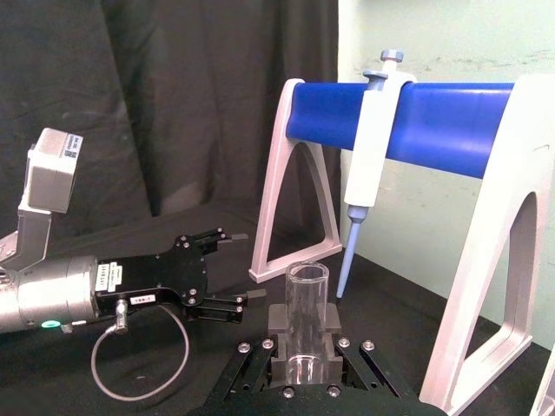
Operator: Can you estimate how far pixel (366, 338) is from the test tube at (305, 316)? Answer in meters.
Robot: ~0.297 m.
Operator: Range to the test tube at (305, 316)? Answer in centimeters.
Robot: ~14.1 cm.
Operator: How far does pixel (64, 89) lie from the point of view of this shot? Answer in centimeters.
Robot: ~57.8 cm.
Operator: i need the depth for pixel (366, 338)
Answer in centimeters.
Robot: ~40.2 cm.
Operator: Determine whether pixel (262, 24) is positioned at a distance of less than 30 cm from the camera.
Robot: No.
